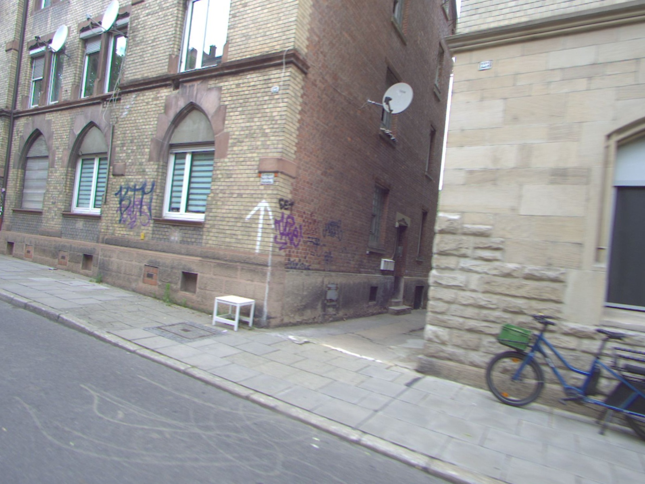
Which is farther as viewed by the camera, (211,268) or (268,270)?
(211,268)

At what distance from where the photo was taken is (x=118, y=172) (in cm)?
985

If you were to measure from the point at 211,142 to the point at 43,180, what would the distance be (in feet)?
25.0

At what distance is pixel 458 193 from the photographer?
18.7ft

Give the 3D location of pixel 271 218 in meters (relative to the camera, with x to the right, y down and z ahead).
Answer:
(-0.95, -0.42, 7.42)

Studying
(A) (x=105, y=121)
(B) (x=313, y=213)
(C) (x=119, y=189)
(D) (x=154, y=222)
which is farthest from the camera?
(A) (x=105, y=121)

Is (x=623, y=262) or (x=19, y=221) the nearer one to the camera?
(x=623, y=262)

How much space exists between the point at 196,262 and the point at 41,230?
7222mm

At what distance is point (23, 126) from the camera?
13.2 m

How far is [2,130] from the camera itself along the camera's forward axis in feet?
43.9

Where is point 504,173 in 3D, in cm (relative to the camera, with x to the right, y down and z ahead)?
(245, -89, 543)

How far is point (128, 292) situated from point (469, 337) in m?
7.51

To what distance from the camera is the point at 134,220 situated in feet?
31.0

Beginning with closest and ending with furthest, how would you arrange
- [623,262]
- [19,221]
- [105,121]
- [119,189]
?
[623,262], [119,189], [105,121], [19,221]

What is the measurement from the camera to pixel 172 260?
8551 mm

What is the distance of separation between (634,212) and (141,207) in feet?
30.3

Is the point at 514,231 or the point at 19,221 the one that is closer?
the point at 514,231

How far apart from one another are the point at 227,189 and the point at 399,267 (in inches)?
308

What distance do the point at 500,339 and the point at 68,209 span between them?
11.9 meters

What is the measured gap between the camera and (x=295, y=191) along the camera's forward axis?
788 centimetres

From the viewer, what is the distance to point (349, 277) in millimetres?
10087

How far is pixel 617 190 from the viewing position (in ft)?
16.2

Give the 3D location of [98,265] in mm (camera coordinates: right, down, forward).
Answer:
(-5821, 585, 10248)
